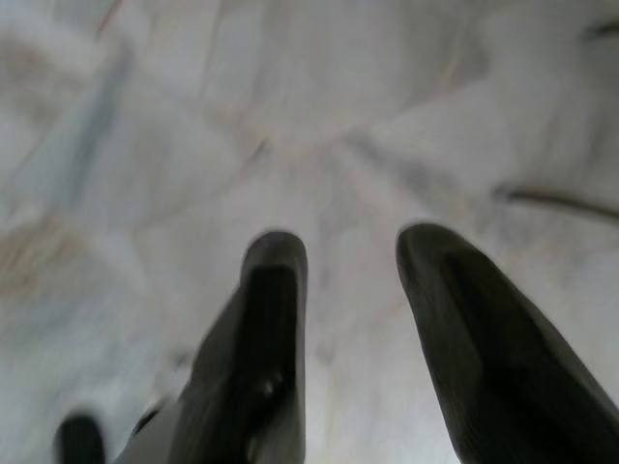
Q: How far is the point at [115, 403] located from the point at [45, 299]?
a) 124.6 cm
b) 37.4 cm
c) 20.5 cm
d) 68.3 cm
A: c
Q: distance camera the point at [115, 403]
a) 16.4 cm
b) 31.5 cm
c) 60.8 cm
d) 8.5 cm
A: c
Q: Please tell me whether the point at [45, 299] or the point at [304, 275] is farther from the camera.
a) the point at [45, 299]
b) the point at [304, 275]
A: a
Q: Estimate the camera's range to the point at [361, 244].
a) 68.7 cm
b) 46.1 cm
c) 102.3 cm
A: a
Q: Say the depth of the point at [135, 304].
a) 38.7 cm
b) 64.1 cm
c) 23.3 cm
d) 106.4 cm
A: b
Q: I'd like to know which is nearer the camera: the point at [74, 293] or the point at [258, 26].
a) the point at [74, 293]
b) the point at [258, 26]
A: a
Q: How far apart, point to point, are the point at [74, 293] and the point at [258, 26]?
a) 110.1 cm
b) 35.1 cm
c) 19.8 cm
d) 62.2 cm
A: d
